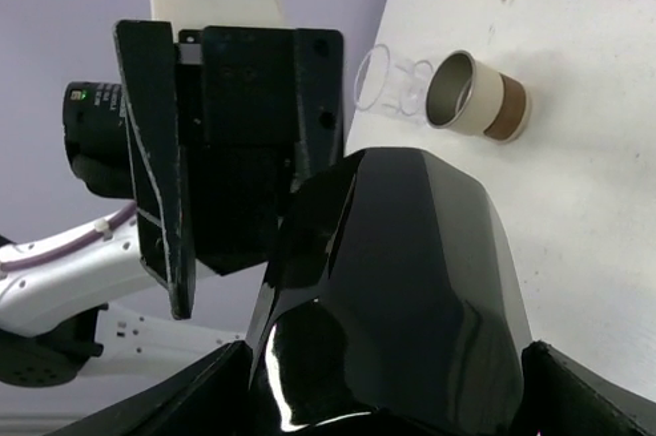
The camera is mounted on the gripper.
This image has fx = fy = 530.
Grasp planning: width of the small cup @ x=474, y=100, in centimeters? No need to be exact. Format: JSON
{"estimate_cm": 6}
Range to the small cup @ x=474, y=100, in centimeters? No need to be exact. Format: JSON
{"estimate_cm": 49}
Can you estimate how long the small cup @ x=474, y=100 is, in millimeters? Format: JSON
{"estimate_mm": 104}
